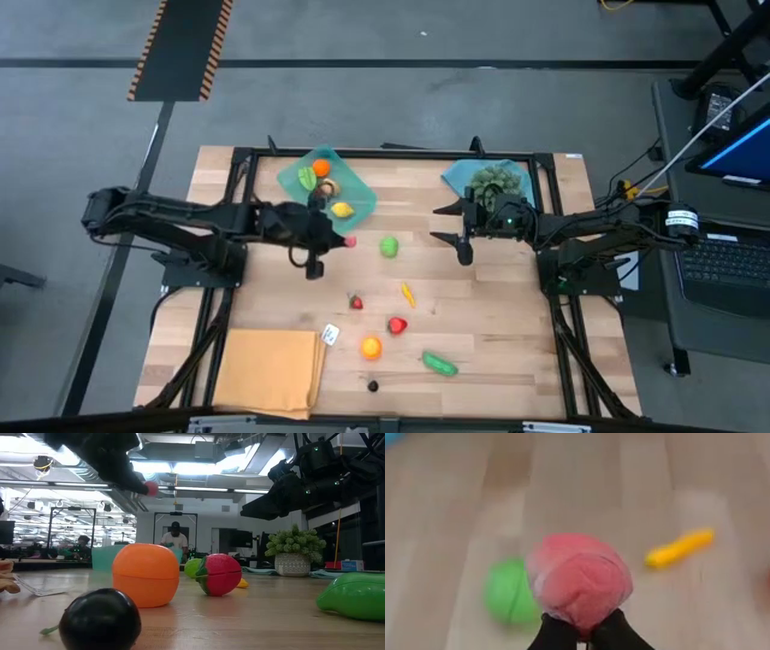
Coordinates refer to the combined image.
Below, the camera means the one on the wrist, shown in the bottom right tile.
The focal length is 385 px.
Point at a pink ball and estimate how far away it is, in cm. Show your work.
Location: (577, 578)
Edges: (541, 605), (611, 547)
Span in the image = sqrt((611 - 541)**2 + (605 - 547)**2) = 91 px
Actual span ~ 2.5 cm
Distance = focal length * actual span / span in the image = 385 * 2.5 / 91 = 10.6 cm
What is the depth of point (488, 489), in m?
0.385
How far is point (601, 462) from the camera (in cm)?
39.6
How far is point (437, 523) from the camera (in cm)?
36.3
